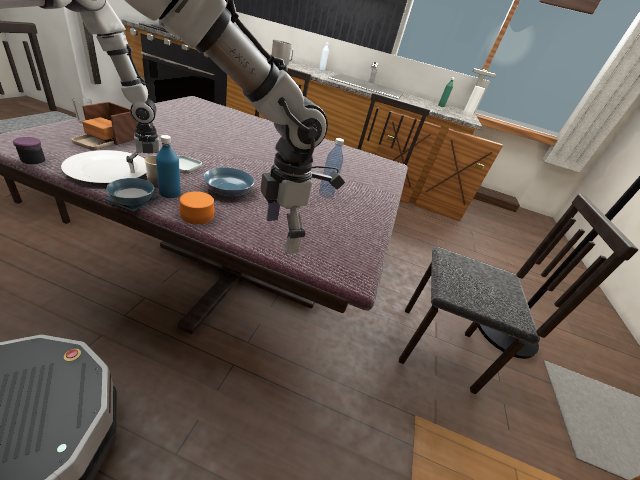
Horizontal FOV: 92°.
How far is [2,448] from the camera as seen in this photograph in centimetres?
82.9

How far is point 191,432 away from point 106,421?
31.5 cm

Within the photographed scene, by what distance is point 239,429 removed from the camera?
121.3 centimetres

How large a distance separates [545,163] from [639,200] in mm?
1059

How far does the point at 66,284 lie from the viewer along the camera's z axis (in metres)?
1.571

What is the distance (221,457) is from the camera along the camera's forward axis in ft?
3.701

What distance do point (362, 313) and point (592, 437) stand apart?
48.88 inches

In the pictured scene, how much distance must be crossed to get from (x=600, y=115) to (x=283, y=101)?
394.8cm

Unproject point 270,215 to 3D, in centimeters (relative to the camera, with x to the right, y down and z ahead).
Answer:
(-10.0, -5.0, 62.5)

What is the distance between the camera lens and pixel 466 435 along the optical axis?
4.548ft

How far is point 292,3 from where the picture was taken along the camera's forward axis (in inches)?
124.24

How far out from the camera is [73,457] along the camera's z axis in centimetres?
84.6

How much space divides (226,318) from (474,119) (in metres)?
2.744

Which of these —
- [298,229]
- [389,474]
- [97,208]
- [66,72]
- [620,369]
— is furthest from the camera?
[66,72]

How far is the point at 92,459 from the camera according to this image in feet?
3.080

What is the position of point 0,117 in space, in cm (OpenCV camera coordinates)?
(-293.7, -112.6, 283.1)

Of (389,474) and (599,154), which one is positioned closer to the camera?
(389,474)

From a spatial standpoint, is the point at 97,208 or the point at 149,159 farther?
the point at 149,159

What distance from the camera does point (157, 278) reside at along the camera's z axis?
1.726m

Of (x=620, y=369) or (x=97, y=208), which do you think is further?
(x=620, y=369)

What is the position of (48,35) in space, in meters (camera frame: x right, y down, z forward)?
(-2.519, -1.897, 2.857)

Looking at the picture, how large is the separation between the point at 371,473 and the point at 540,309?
1805mm

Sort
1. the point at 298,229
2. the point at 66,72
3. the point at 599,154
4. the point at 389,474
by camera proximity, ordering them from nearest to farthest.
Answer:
the point at 298,229 < the point at 389,474 < the point at 66,72 < the point at 599,154
